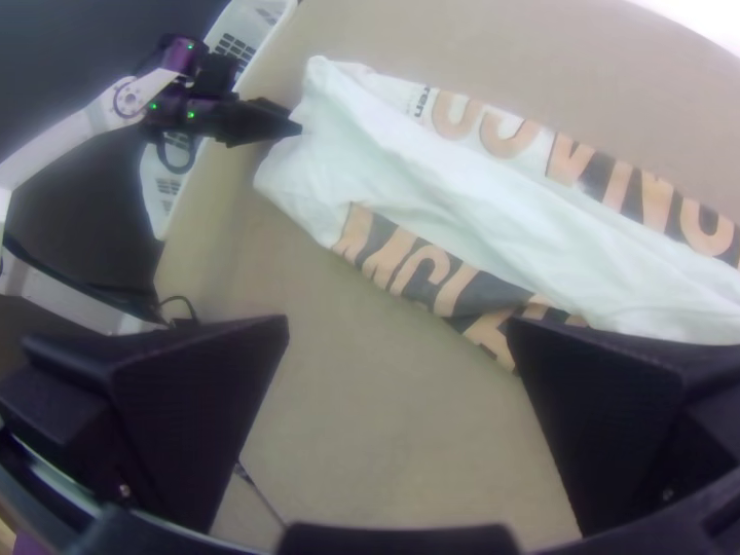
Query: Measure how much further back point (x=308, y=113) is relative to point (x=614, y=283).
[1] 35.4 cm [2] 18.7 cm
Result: [2] 18.7 cm
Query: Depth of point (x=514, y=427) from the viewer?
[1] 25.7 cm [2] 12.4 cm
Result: [1] 25.7 cm
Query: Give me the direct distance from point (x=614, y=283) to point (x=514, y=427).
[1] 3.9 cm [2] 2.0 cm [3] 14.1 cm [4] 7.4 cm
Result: [3] 14.1 cm
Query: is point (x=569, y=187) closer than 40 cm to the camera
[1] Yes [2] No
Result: [1] Yes
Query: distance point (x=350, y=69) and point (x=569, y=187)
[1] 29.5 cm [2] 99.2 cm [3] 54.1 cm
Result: [1] 29.5 cm
